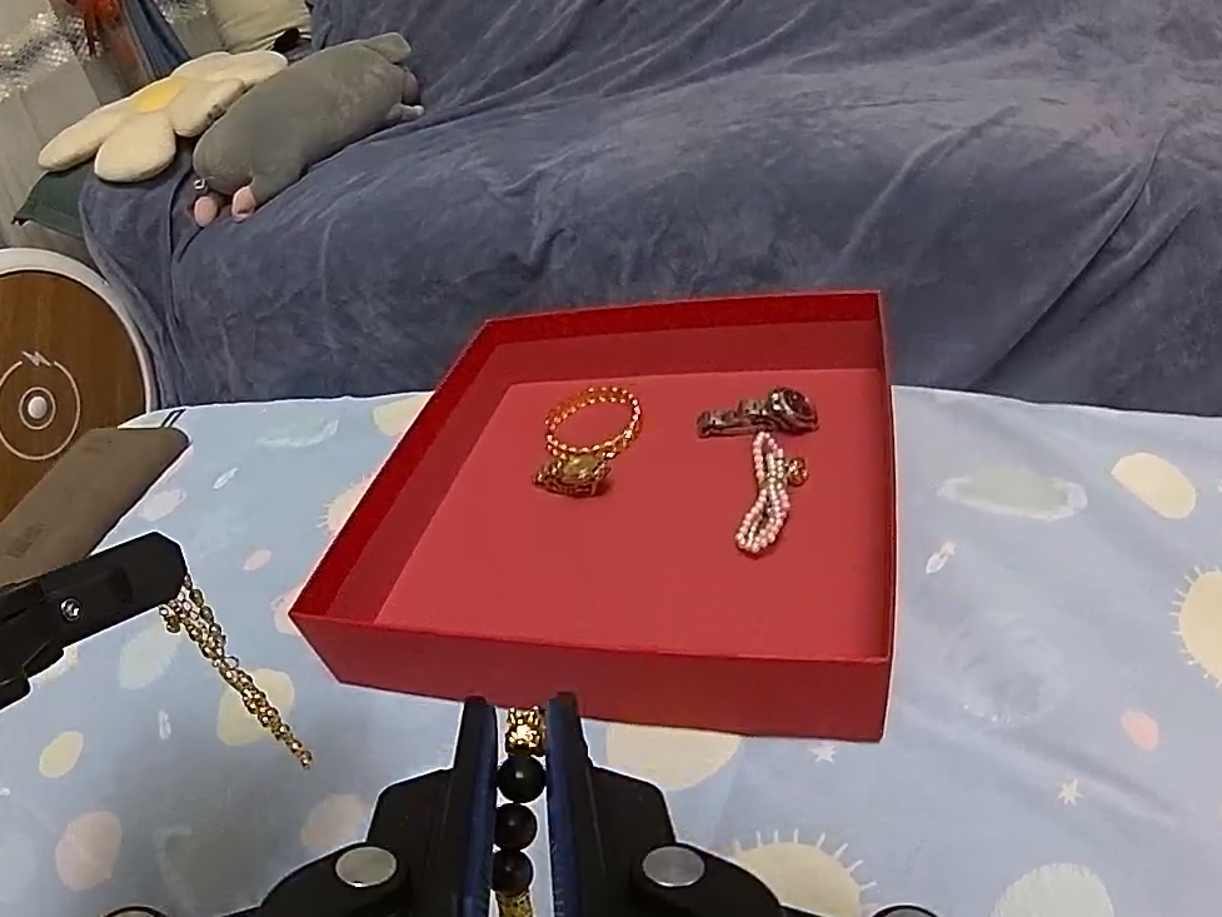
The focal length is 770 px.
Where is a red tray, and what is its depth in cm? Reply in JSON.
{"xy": [594, 663], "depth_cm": 26.4}
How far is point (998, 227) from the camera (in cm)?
61.7
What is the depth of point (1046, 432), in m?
0.320
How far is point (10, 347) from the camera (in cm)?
100.0
